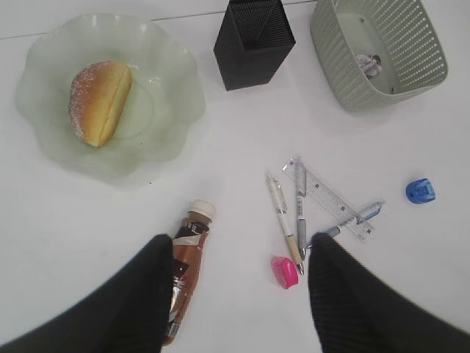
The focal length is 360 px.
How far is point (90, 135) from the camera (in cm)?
43.2
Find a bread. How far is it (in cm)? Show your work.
Position in the image: (100, 88)
Endpoints: (82, 140), (109, 60)
Span in pixels = √((109 − 82)² + (140 − 60)²) = 84 px
Real span ≈ 10.6 cm
Depth = focal length × real span / span in pixels = 360 × 10.6 / 84 = 45.4 cm
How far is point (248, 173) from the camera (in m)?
0.517
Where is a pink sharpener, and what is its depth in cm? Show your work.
Position in the image: (283, 266)
Endpoints: (279, 256), (291, 285)
Span in pixels = √((291 − 279)² + (285 − 256)²) = 31 px
Real span ≈ 3.8 cm
Depth = focal length × real span / span in pixels = 360 × 3.8 / 31 = 44.1 cm
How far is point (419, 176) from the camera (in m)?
0.590
